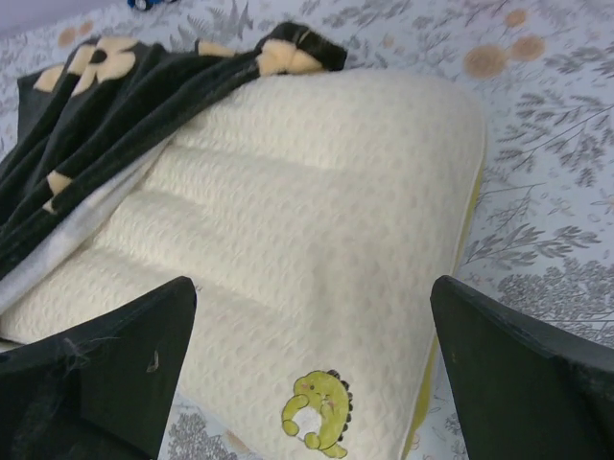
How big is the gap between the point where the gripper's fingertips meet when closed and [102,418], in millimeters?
80

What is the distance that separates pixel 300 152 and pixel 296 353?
0.16 meters

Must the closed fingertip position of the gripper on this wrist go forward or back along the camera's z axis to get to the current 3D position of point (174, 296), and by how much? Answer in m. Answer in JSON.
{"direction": "back", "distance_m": 0.021}

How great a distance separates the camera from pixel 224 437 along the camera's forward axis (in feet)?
1.34

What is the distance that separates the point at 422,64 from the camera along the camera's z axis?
436 mm

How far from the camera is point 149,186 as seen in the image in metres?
0.39

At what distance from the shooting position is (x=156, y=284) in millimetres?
346

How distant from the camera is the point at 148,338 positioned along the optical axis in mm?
108

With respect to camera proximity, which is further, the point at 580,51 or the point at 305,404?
the point at 580,51

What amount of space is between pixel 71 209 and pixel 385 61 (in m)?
0.35

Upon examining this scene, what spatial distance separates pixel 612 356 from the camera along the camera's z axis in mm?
76

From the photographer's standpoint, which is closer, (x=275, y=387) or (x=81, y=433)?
(x=81, y=433)

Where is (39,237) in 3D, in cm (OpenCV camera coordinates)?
(-23.7, 0.6, 37.0)

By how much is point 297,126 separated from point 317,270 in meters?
0.12

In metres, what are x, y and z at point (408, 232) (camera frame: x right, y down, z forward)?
(0.070, 0.002, 0.287)

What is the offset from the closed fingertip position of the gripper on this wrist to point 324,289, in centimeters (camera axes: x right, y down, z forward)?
(1.1, 2.4, 15.3)

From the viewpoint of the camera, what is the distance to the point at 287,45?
382mm

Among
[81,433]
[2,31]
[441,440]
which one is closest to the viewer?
[81,433]

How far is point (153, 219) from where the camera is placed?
1.199 feet

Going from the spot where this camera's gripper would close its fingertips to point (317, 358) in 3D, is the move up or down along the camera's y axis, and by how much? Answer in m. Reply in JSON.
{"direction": "down", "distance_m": 0.070}

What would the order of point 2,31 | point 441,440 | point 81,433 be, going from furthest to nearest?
point 2,31 > point 441,440 > point 81,433

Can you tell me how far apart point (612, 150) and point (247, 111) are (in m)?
0.32

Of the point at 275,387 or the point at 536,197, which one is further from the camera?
the point at 536,197

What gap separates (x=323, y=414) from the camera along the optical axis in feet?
0.91

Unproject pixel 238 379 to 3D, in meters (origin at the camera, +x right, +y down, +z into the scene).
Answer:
(-0.051, 0.112, 0.308)

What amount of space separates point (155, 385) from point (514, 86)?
41.2 cm

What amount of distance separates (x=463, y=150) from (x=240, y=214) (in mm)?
180
